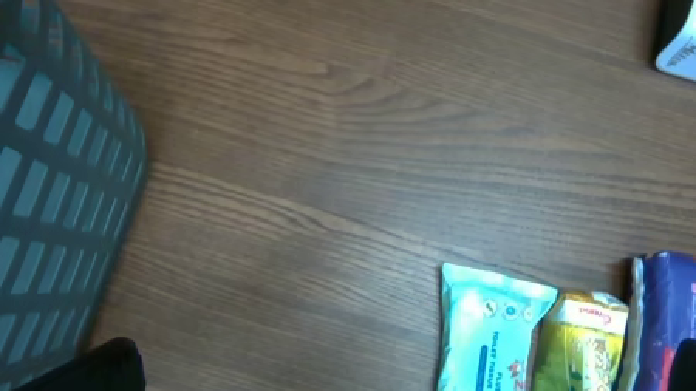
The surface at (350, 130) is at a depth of 42.4 cm.
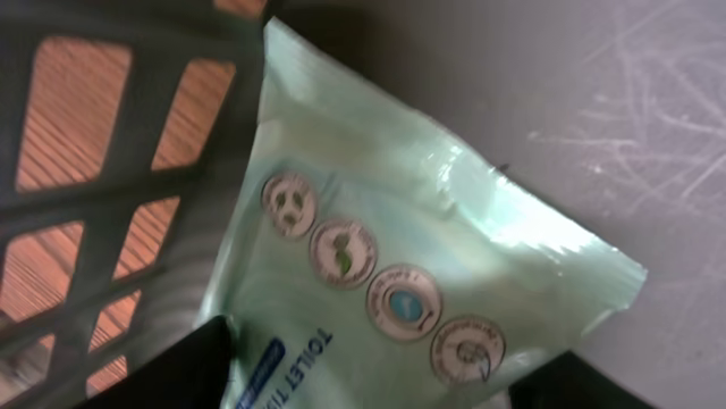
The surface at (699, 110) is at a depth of 7.1 cm.
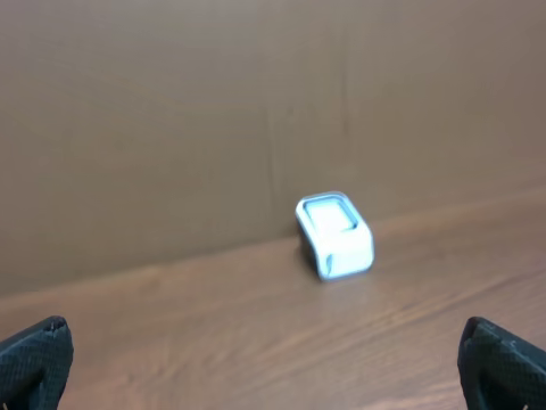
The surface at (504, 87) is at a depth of 72.4 cm.
